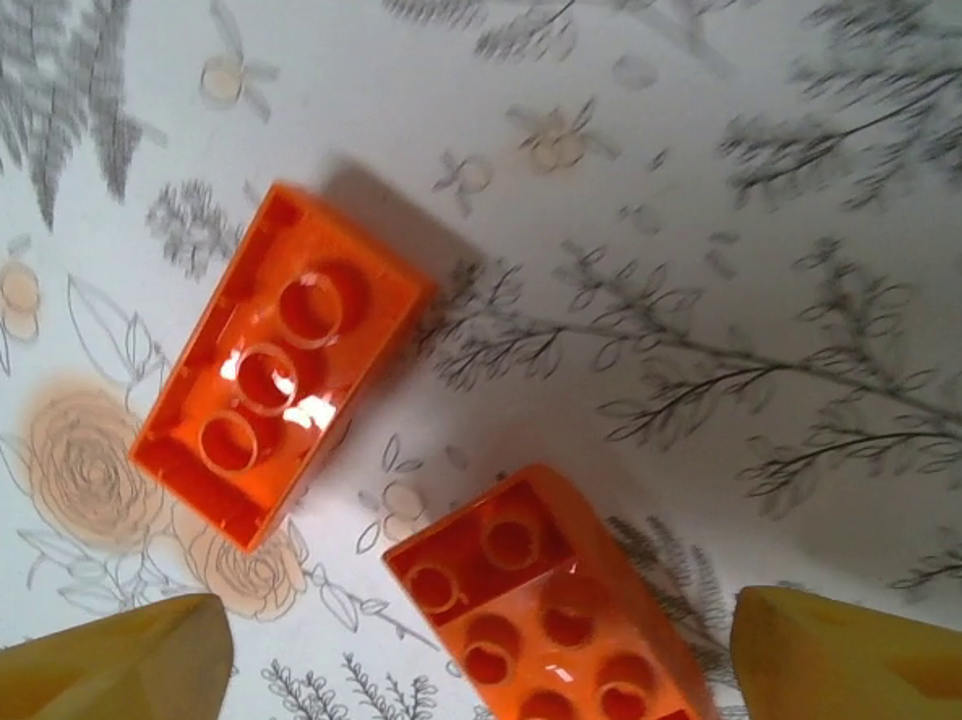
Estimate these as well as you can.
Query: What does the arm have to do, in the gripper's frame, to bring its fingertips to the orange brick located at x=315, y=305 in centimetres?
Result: 2.9 centimeters to the left, 3.6 centimeters up and 3.9 centimeters forward.
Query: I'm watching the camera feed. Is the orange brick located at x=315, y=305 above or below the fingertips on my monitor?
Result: Above.
